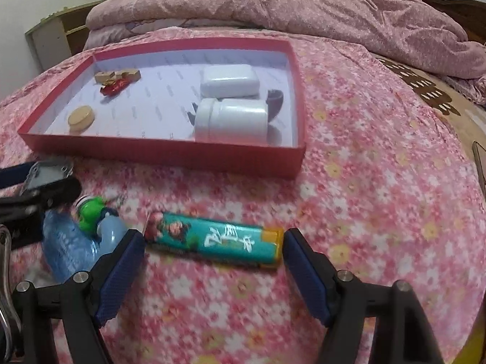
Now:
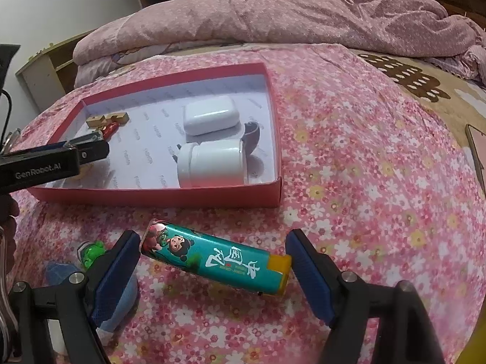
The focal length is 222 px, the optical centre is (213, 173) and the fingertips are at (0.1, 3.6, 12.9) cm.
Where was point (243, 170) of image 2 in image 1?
[265, 133]
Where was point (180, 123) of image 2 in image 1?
[196, 85]
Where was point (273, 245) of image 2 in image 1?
[287, 218]
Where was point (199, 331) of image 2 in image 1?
[198, 307]
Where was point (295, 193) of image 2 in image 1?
[312, 167]
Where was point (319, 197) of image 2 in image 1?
[336, 175]
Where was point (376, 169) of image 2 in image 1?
[393, 157]
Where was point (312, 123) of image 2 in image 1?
[332, 105]
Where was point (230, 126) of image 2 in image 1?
[249, 94]
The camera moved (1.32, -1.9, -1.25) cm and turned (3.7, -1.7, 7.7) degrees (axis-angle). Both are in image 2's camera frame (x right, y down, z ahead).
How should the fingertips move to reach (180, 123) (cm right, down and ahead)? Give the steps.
Same point in image 1: (196, 85)
Lens distortion: too large to triangulate
Depth by eye: about 23.6 cm
Right of the camera: about -3.7 cm
Down from the camera: about -5.5 cm
From the fingertips = (right, down, depth) - fingertips = (-3.7, -5.5, 23.6) - (0.1, 3.6, 12.9) = (-3.8, -9.1, 10.7) cm
Between the fingers? no
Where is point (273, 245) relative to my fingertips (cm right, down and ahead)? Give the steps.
Same point in image 1: (287, 218)
Lens distortion: small
With the camera's turn undone = (287, 218) rotated by (-3.7, 1.7, -7.7) degrees = (302, 223)
Shift in x = 302 - 273 = 29 px
Pixels from centre = 302 - 213 = 89 px
Depth = (focal length * move right - pixels from centre * move ahead) / shift = (222 * 1.32 - 89 * (-1.25)) / 29 = (293.04 - (-111.25)) / 29 = 404.29 / 29 = 13.9 cm
Right of the camera: about 4.0 cm
Down from the camera: about 4.8 cm
From the fingertips = (right, down, depth) - fingertips = (4.0, 4.8, 13.9) - (0.1, 3.6, 12.9) = (3.9, 1.2, 1.0) cm
Between the fingers? maybe
